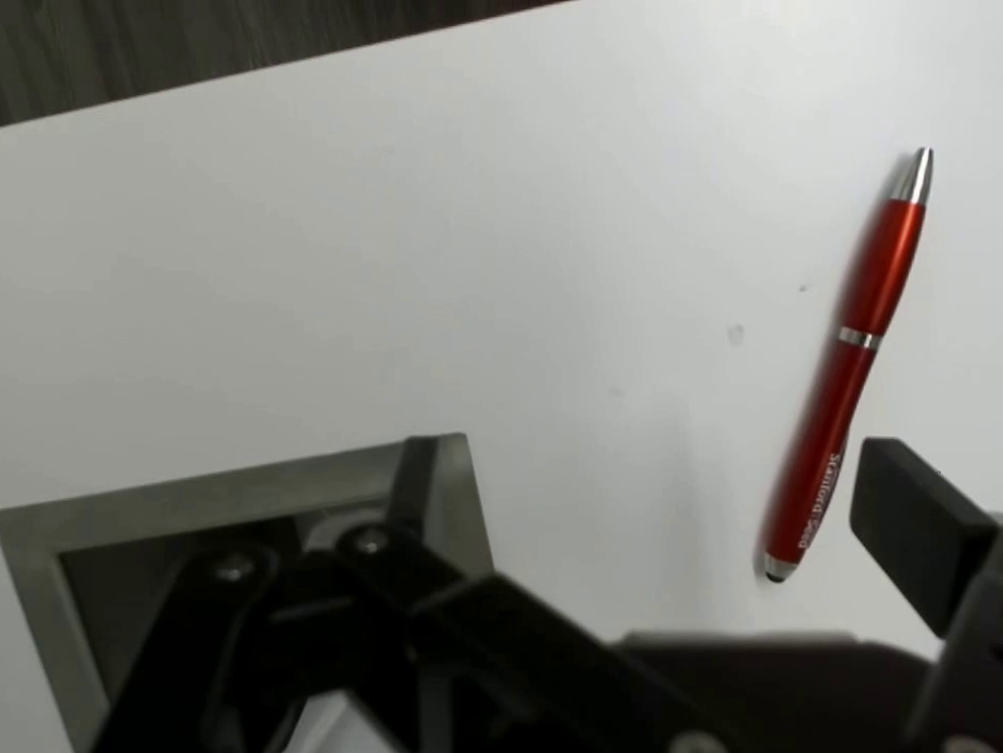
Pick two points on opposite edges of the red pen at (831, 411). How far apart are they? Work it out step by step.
Real size ≈ 13.8 cm
Opposite edges: (772, 580), (924, 148)
Size in the image = √((924 − 772)² + (580 − 148)²) = 458 px
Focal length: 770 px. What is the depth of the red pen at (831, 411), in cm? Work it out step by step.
Distance from the camera = focal length × real size / size in the image = 770 × 13.8 / 458 = 23.2 cm
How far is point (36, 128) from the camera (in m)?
0.23
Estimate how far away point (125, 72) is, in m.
1.07
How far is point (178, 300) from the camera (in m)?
0.24
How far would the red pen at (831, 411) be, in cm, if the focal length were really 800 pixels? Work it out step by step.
Distance from the camera = focal length × real size / size in the image = 800 × 13.8 / 458 = 24.1 cm
